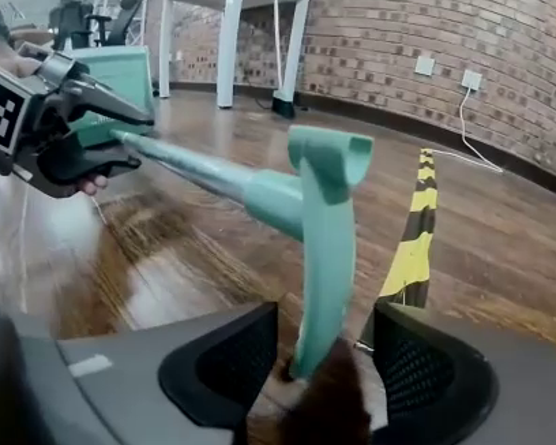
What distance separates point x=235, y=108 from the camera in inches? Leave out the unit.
35.9
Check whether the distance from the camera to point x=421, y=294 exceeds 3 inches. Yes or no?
yes
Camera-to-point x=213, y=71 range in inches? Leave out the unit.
62.1
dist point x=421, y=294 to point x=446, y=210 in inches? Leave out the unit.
8.0
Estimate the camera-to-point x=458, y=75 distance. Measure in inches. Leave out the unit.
23.7
